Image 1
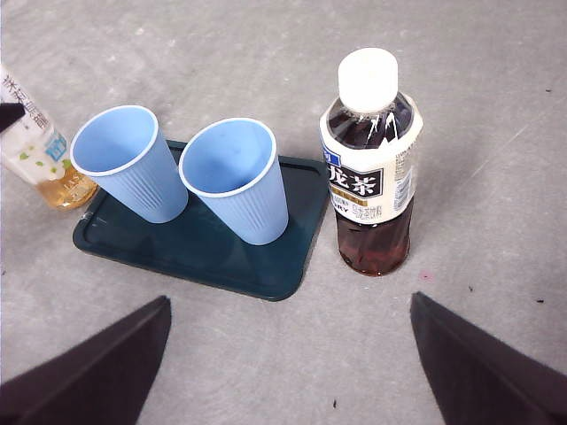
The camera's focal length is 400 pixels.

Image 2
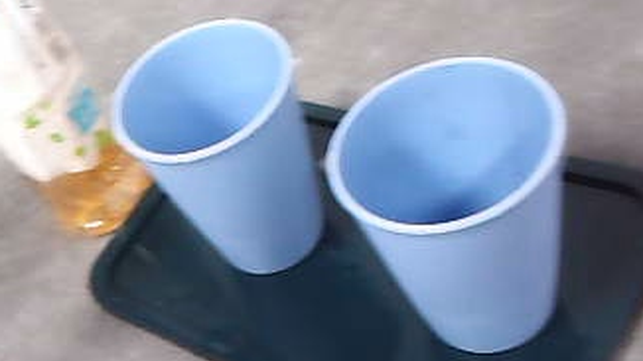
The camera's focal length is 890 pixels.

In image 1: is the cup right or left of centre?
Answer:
Left
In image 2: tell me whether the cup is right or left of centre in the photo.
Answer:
Right
